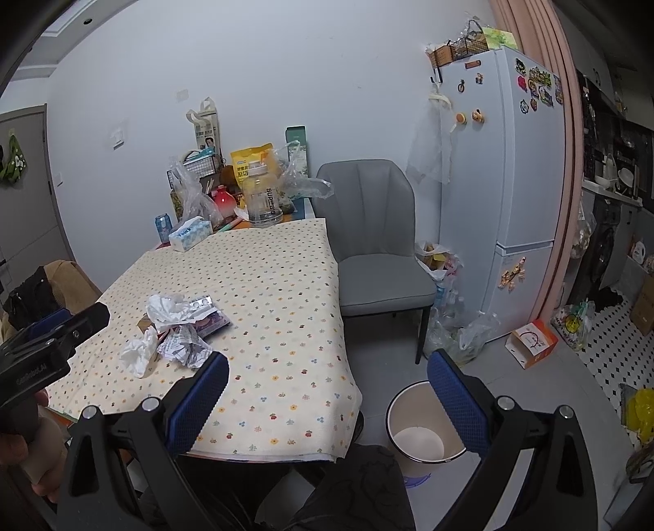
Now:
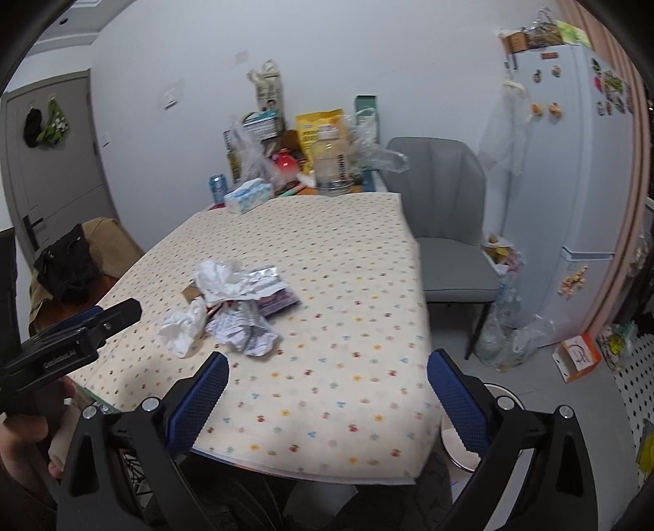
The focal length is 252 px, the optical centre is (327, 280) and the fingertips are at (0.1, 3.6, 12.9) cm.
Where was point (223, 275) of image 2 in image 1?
[167, 306]
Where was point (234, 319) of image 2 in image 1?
[177, 340]
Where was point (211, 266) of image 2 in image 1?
[157, 299]
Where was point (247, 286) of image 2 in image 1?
[187, 313]
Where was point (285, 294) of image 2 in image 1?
[218, 317]
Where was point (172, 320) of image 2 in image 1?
[131, 346]
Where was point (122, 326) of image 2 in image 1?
[90, 332]
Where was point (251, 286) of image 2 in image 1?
[191, 313]
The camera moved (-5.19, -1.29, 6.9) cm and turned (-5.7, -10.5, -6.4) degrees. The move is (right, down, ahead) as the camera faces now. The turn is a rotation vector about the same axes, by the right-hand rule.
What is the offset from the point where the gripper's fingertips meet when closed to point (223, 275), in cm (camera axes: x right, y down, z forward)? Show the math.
Match in image 1: (167, 306)
Lens distortion: too large to triangulate
Estimated depth ~ 30.4 cm
Right of the camera ~ -13.3 cm
Down from the camera ~ -0.6 cm
From the fingertips = (right, down, depth) - fingertips = (-13.3, -0.6, 30.4) - (0.1, 3.6, 12.9) = (-13.4, -4.2, 17.5) cm
Would closing now pinch that exact spot? no
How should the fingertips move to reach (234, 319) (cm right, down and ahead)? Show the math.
Match in image 1: (177, 340)
Lens distortion: too large to triangulate
Estimated depth ~ 27.4 cm
Right of the camera ~ -10.7 cm
Down from the camera ~ 4.5 cm
From the fingertips = (right, down, depth) - fingertips = (-10.7, 4.5, 27.4) - (0.1, 3.6, 12.9) = (-10.8, 0.9, 14.5) cm
Would closing now pinch that exact spot? no
